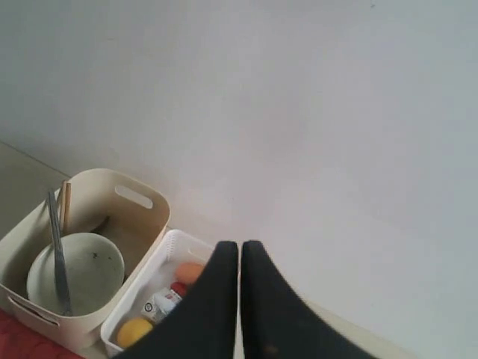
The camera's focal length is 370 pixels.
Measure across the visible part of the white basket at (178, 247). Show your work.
Physical span ≈ 21.2 cm
Edges: (101, 337), (194, 238)
Apparent span = √((194 - 101)² + (337 - 238)²) = 136 px
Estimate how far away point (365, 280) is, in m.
0.635
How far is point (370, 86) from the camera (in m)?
0.447
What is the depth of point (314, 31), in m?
0.437
